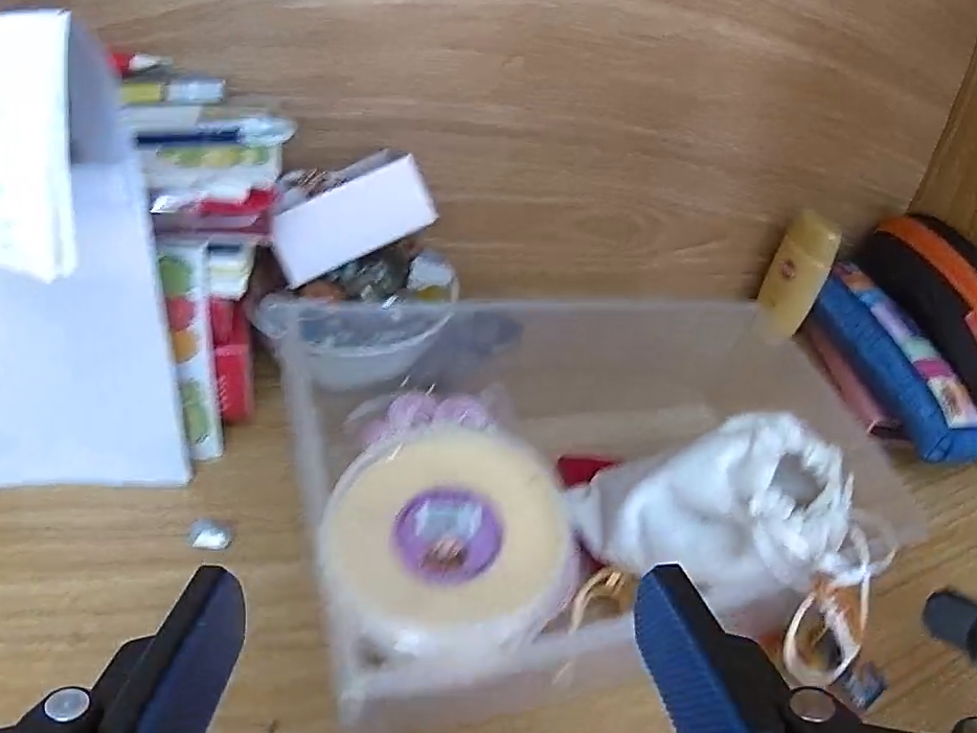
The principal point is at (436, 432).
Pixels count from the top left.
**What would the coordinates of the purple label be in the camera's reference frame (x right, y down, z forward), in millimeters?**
[0, 31, 169]

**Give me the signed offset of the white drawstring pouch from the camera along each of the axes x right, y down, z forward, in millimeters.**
[95, 34, 210]

